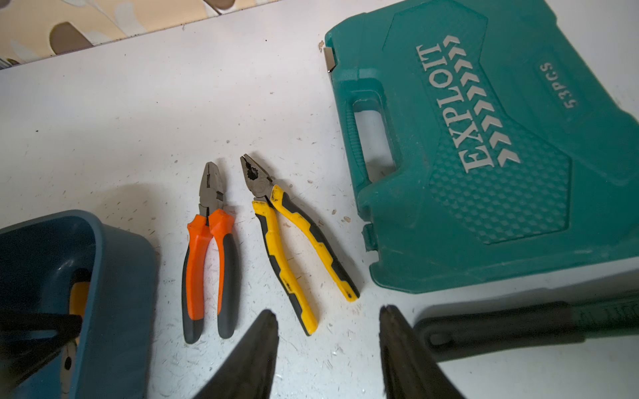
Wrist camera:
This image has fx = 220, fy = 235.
Give the straight-line distance between the green tool case at pixel x=484, y=172 and the tool tip. I need it in mm. Answer in a sentence. The separation between the fingertips and the green tool case at pixel x=484, y=172 measures 138mm.
After a 200mm push forward along its pointing axis, is the end effector still shy of the yellow combination pliers at pixel x=257, y=179? nope
Is the gripper going to be short of the orange combination pliers at pixel x=196, y=272 even after moving 200mm in the direction it points? nope
Gripper aimed at the yellow combination pliers at pixel x=257, y=179, within 30mm? nope
What's the horizontal offset of the orange combination pliers at pixel x=196, y=272 from the tool tip in this view, in mm? Answer in a sentence. I need to move sideways to line up with the orange combination pliers at pixel x=196, y=272, and the move is 128mm to the left.
